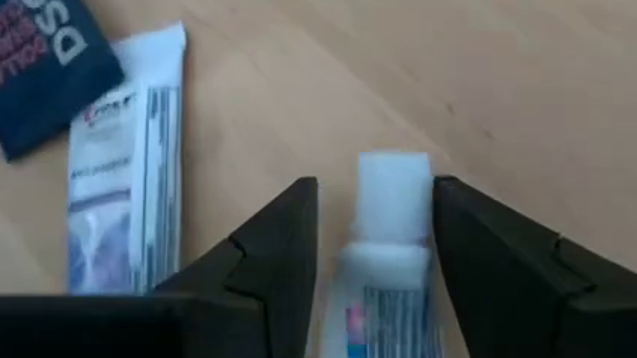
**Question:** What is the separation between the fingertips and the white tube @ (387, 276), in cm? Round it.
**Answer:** around 2cm

